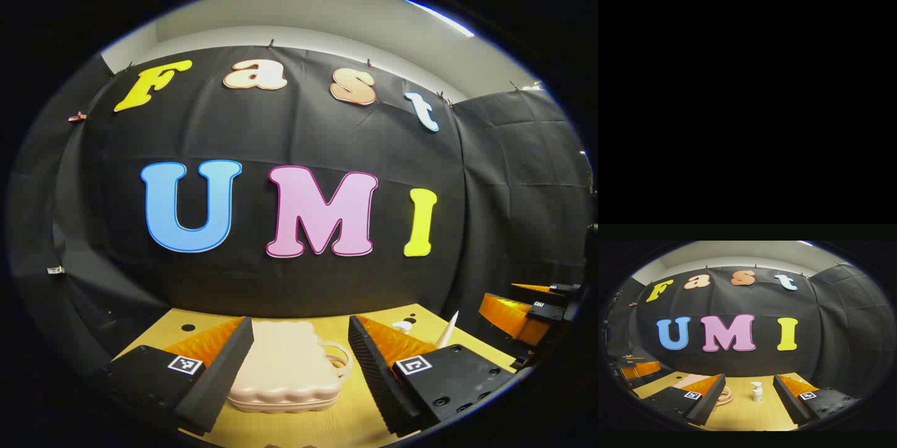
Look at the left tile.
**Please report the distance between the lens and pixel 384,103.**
Approximately 69.4 centimetres

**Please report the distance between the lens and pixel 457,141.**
Approximately 73.1 centimetres

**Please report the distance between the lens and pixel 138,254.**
Approximately 56.4 centimetres

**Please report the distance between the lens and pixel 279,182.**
Approximately 60.7 centimetres

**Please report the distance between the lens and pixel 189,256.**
Approximately 59.4 centimetres

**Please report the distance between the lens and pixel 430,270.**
Approximately 72.1 centimetres

